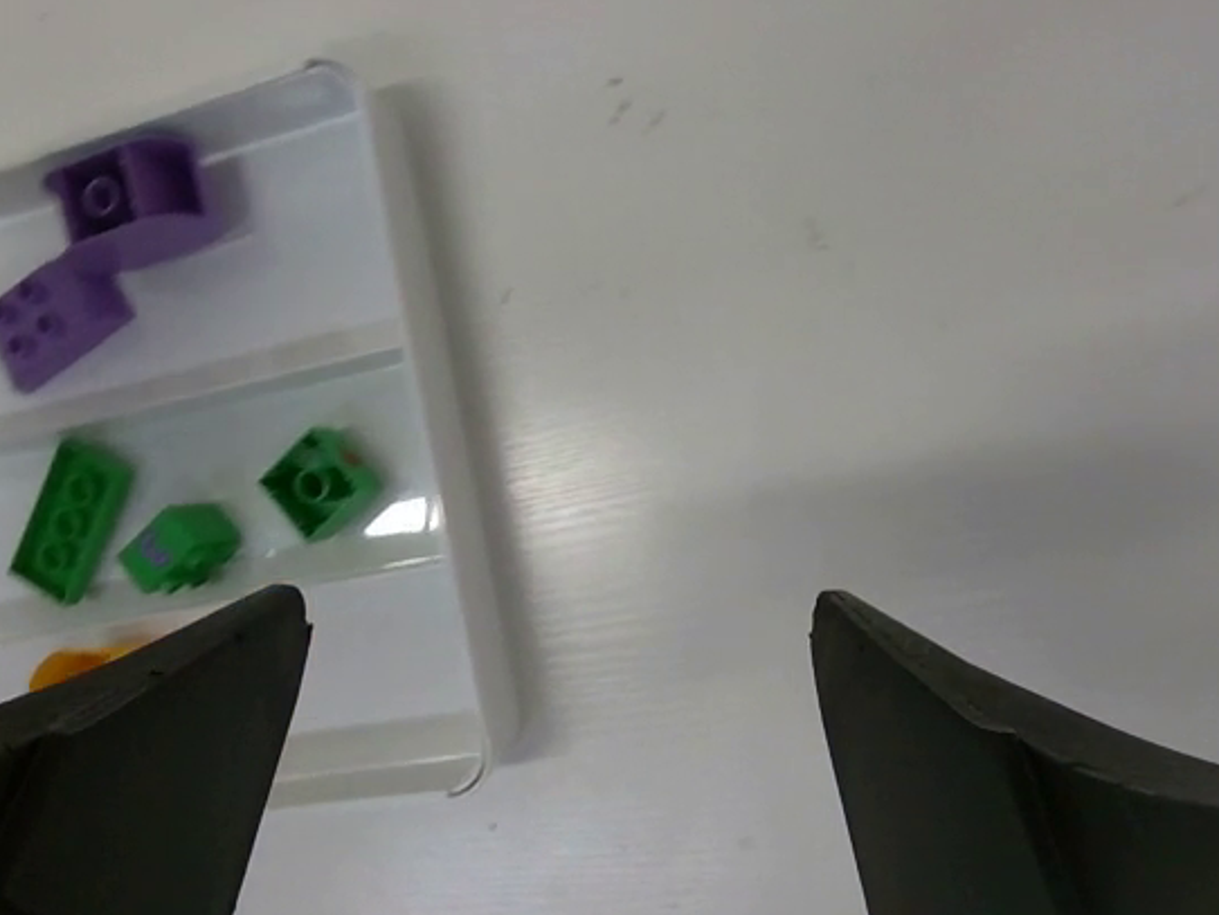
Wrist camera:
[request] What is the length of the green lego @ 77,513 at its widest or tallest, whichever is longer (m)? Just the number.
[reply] 0.068
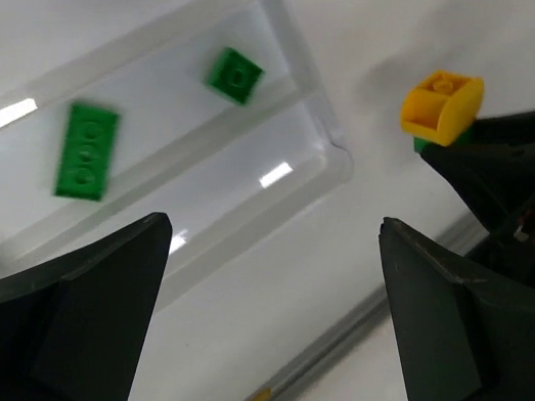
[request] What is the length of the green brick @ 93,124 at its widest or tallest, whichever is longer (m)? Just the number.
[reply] 0.063
